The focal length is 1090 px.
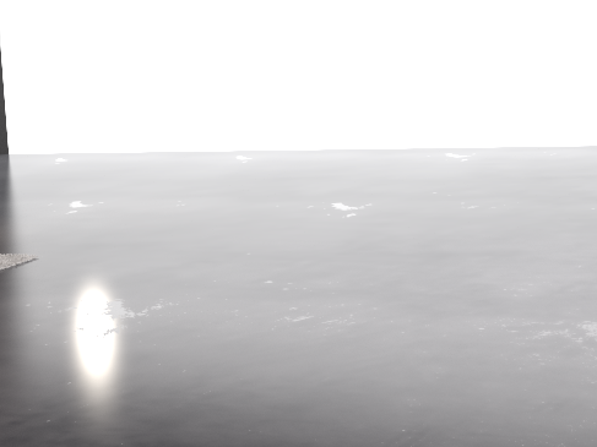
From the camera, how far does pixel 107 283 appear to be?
433 centimetres

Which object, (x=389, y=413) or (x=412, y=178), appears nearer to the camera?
(x=389, y=413)

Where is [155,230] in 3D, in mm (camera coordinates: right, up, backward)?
(-707, -32, -5431)

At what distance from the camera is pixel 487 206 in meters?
5.51

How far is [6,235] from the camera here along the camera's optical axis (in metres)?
5.57

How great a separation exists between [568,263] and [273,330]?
1.28m

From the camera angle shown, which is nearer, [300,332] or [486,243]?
[300,332]

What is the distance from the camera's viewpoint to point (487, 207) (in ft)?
17.9

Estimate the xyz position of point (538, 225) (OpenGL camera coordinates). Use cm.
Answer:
(109, -1, -490)

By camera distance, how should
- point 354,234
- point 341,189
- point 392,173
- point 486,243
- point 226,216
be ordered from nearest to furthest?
point 486,243
point 354,234
point 226,216
point 341,189
point 392,173

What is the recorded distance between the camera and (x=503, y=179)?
252 inches

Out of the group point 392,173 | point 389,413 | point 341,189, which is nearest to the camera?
point 389,413

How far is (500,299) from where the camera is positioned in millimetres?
3681

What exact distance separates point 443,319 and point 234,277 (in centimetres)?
107

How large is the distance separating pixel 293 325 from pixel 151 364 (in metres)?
0.52

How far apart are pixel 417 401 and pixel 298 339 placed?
26.7 inches

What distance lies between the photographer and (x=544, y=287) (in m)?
3.80

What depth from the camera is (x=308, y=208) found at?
19.0 feet

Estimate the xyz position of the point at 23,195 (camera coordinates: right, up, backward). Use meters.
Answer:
(-1.76, 0.19, -7.04)

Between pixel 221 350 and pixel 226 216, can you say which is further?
pixel 226 216

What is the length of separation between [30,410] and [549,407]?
1318 mm

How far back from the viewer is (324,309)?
12.2ft

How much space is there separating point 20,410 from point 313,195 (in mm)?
3498
